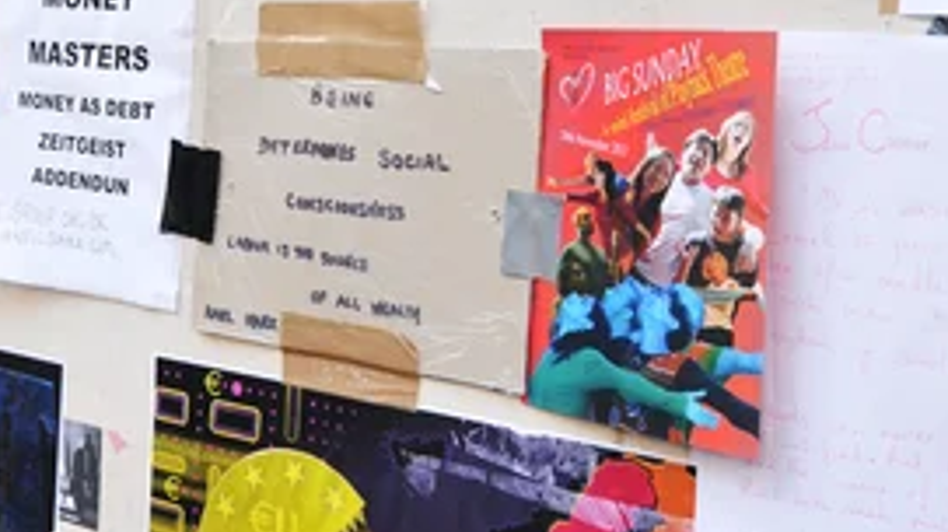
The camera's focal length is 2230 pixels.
Q1. In this picture, how far from the camera is the photo of dancing people @ <655, 236>? (in feet) Just the number.
A1. 4.2

Q2. Less than 8.3ft between the lens and pixel <533, 50>? True or false?
A2. True.

Q3. At what distance from the camera does pixel <645, 110> appear? (in feet) Just the number.
A3. 4.2

Q4. What depth does the camera see pixel <453, 523> at? (in feet) Just the number.
A4. 4.5

Q5. If you stretched a string from the photo of dancing people @ <655, 236> straight to pixel <453, 523>, how long would it be? (in feet) Just the number.
A5. 0.8

